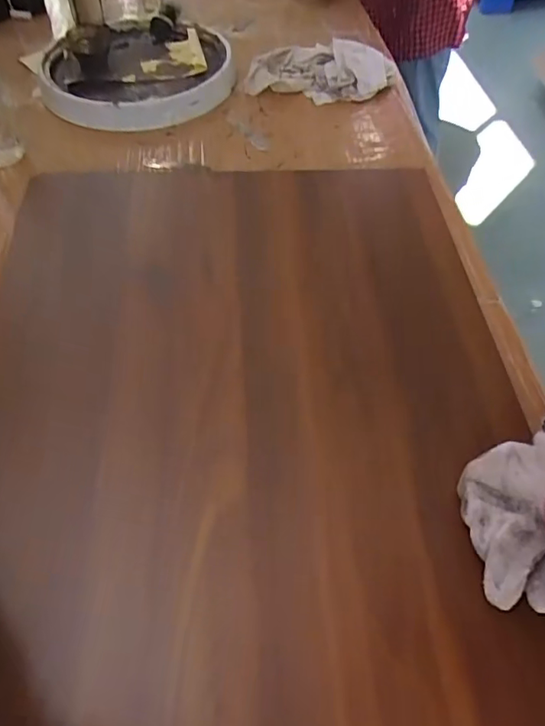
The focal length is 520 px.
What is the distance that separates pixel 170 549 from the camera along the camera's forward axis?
48.9 centimetres

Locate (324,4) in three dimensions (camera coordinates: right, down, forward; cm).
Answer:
(11.6, -80.0, 115.9)

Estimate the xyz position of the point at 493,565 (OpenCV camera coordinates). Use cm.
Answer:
(14.8, 13.5, 34.9)

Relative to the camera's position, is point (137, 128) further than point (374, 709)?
Yes

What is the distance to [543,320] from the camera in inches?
69.97

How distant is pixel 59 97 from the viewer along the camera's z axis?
75.6cm

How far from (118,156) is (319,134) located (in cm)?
30.4

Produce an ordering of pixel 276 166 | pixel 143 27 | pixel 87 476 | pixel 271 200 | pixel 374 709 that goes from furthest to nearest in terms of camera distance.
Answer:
1. pixel 143 27
2. pixel 276 166
3. pixel 271 200
4. pixel 87 476
5. pixel 374 709

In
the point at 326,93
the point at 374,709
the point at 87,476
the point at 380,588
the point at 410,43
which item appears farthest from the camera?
the point at 410,43

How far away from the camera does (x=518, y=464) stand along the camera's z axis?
0.384m

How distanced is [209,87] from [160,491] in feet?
2.104

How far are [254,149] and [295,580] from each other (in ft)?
1.927

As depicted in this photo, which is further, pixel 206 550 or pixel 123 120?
pixel 123 120

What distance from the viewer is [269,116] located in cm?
79.1

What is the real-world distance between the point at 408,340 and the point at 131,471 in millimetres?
308

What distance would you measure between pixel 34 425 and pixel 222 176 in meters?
0.382

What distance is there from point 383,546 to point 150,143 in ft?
2.102

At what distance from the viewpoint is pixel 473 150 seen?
7.974ft

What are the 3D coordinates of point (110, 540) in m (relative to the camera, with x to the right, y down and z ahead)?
(-0.153, 0.168, 0.486)

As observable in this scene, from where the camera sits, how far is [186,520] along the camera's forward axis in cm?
49.6

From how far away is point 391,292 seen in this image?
57.8cm

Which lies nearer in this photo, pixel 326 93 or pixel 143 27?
pixel 326 93

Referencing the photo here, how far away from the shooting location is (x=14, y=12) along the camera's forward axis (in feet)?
3.317
